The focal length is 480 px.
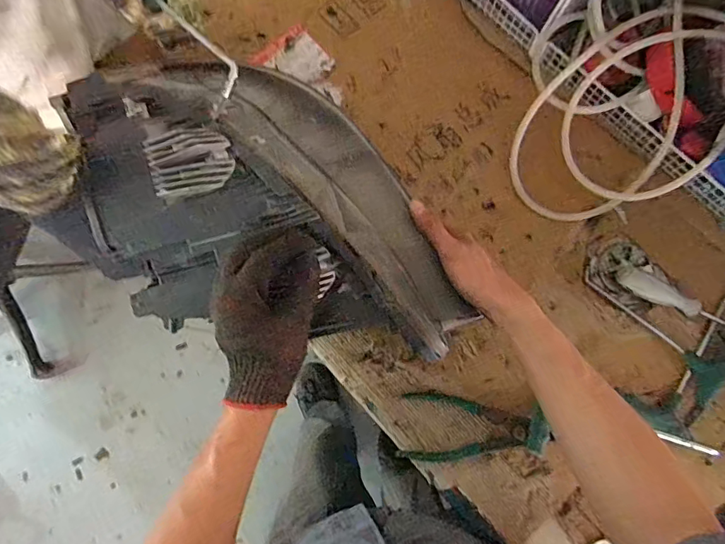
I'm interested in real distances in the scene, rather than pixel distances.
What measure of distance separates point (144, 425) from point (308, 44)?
4.305ft

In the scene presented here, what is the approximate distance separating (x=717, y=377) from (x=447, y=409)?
347mm

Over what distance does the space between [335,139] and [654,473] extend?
42.8 centimetres

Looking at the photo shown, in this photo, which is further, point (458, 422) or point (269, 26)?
point (269, 26)

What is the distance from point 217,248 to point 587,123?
52.6 centimetres

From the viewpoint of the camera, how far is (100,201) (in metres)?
0.501

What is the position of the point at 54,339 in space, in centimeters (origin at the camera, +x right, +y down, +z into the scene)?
(-99.1, 21.7, 160.4)

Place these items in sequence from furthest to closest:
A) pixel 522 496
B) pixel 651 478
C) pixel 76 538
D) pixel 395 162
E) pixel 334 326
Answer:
pixel 76 538
pixel 395 162
pixel 522 496
pixel 334 326
pixel 651 478

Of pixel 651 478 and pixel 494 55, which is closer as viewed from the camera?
pixel 651 478

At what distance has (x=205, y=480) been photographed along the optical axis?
390 mm

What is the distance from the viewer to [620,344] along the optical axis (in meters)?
0.601

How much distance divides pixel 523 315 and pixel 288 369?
227mm

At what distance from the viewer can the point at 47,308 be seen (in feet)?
5.289

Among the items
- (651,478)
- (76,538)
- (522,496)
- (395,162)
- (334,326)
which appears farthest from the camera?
(76,538)

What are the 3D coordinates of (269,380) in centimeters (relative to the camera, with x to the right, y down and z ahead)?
(-8.0, 9.4, 42.2)

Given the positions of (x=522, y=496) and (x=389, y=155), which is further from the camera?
(x=389, y=155)

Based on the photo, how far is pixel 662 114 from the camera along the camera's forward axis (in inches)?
24.49

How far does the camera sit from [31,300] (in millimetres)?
1590

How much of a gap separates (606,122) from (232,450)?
0.639 metres

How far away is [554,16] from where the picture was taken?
63.3cm

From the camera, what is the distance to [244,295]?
41.5cm

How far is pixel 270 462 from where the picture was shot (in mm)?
1532

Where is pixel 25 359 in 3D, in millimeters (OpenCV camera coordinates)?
(-1087, 283, 1614)
